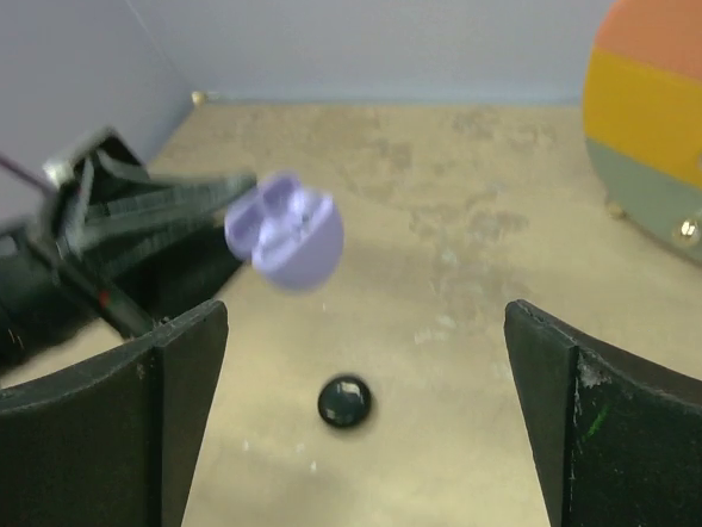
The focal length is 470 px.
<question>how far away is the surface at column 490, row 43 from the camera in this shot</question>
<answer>It's about 55.8 centimeters away.</answer>
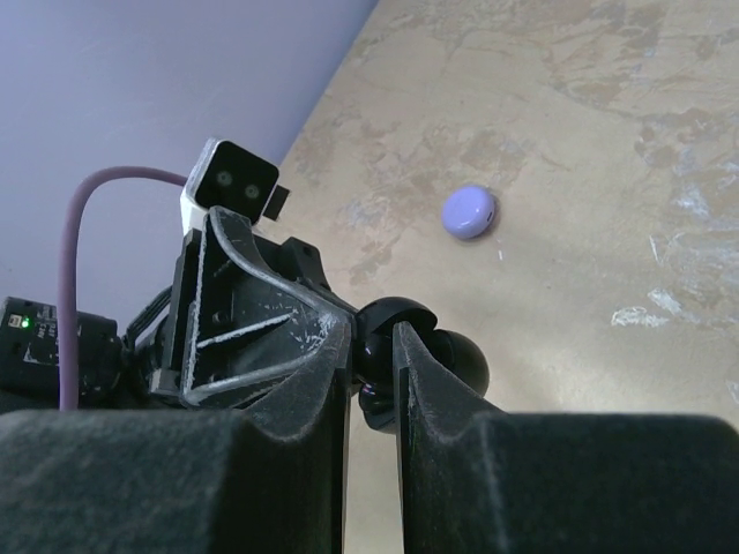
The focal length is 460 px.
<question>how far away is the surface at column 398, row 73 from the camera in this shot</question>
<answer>It's about 57.6 centimeters away.</answer>
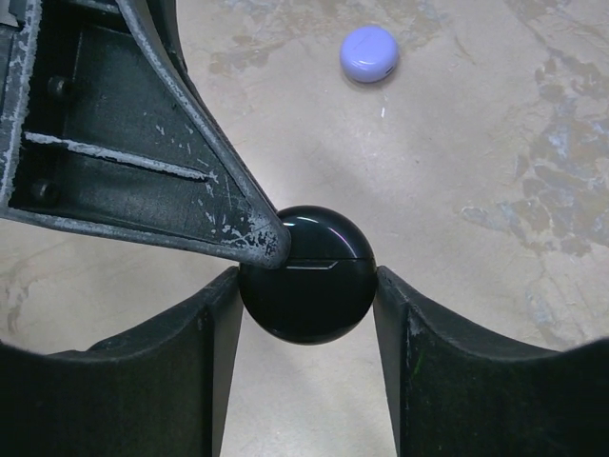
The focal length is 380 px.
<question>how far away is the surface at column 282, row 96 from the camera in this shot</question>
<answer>It's about 33.5 centimeters away.</answer>
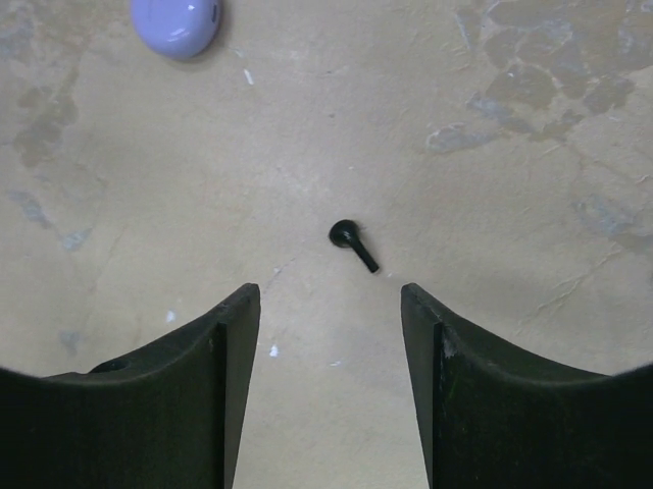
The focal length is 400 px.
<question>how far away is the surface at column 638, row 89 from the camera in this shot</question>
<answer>It's about 17.7 centimeters away.</answer>
